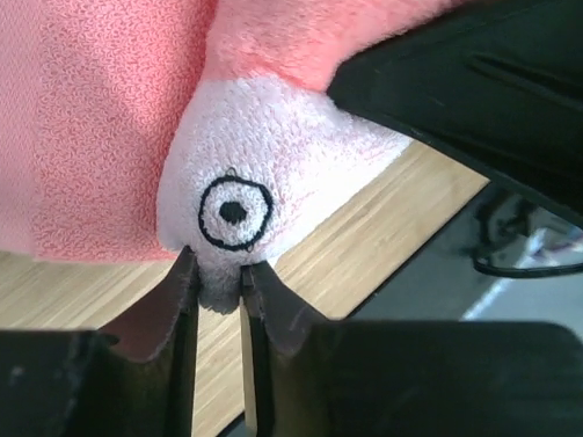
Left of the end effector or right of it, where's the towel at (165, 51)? left
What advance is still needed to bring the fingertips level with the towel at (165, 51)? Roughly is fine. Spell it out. two inches
